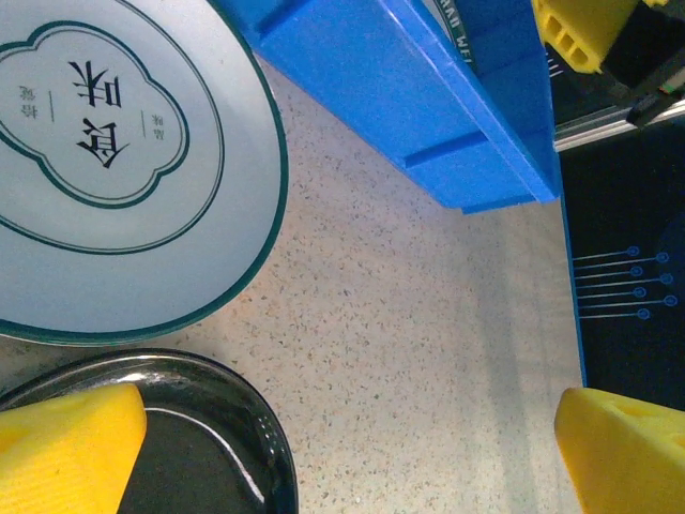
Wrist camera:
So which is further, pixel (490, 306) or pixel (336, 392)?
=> Comparing how far pixel (490, 306) and pixel (336, 392) are from the camera, the farther is pixel (490, 306).
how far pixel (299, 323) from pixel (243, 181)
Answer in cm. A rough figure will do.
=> The 3D distance between pixel (299, 323) and pixel (243, 181) comes to 9 centimeters.
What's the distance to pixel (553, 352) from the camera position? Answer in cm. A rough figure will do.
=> In camera coordinates, pixel (553, 352) has a depth of 58 centimeters.
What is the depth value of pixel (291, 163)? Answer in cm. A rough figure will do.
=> In camera coordinates, pixel (291, 163) has a depth of 26 centimeters.
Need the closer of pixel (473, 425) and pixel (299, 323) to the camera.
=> Of pixel (473, 425) and pixel (299, 323), the camera is closer to pixel (299, 323).
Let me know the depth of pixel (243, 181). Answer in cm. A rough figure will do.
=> The image puts pixel (243, 181) at a depth of 22 centimeters.
